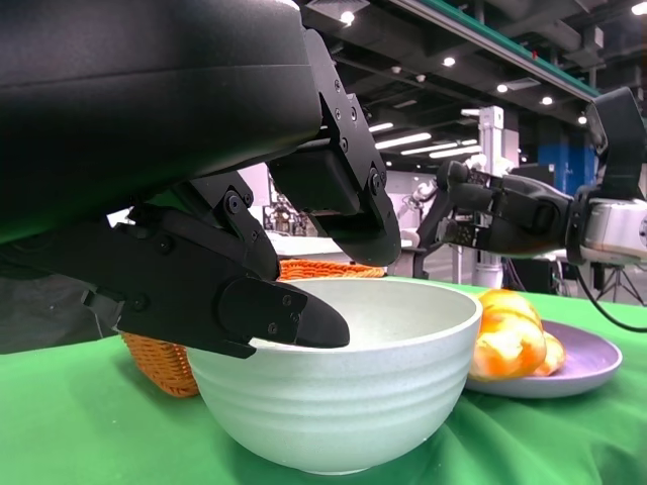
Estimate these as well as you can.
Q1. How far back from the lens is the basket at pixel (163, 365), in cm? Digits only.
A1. 33.1

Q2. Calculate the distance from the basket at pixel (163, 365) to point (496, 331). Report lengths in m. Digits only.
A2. 0.273

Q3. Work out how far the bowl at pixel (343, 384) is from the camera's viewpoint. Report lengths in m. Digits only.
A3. 0.176

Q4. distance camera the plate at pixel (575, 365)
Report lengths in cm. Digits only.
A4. 37.0

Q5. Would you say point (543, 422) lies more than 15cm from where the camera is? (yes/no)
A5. yes

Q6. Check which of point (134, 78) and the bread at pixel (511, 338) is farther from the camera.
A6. bread at pixel (511, 338)

